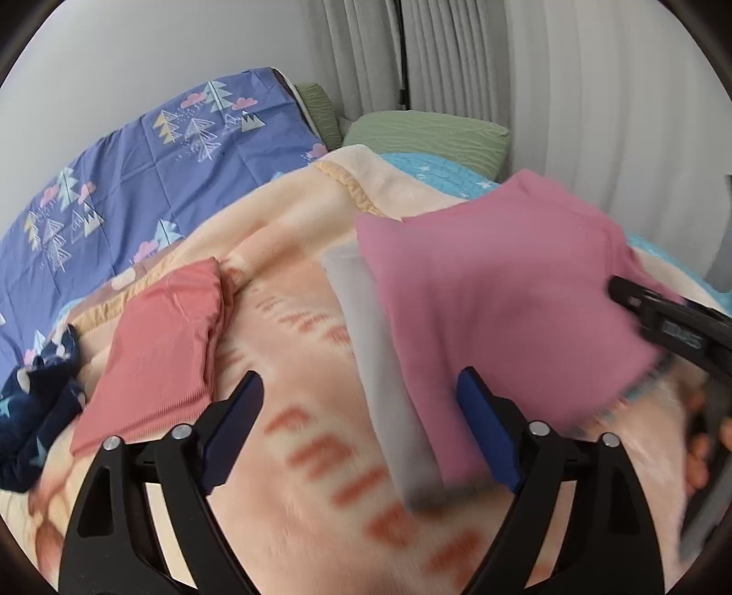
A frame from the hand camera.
From the camera's viewpoint, is the point at [484, 73] closer in than the point at [311, 323]? Return a boolean. -> false
How far is the point at [353, 511] located from the point at [484, 73], in m? Answer in a sentence. -> Taking depth into account, the point at [353, 511] and the point at [484, 73] are 0.915 m apart.
Please report the distance between the lens and the point at [323, 300]. Answer in m. Answer in a sentence. -> Measured from the camera, the point at [323, 300] is 0.270 m away.
If I'm looking through this camera, how far away is the point at [347, 458], in m? Answer in a sentence. -> From the lens, the point at [347, 458] is about 0.121 m away.
What's the range from the camera to the point at [558, 198], in m? Answer in a sentence. -> In camera coordinates, the point at [558, 198] has a depth of 0.212 m.
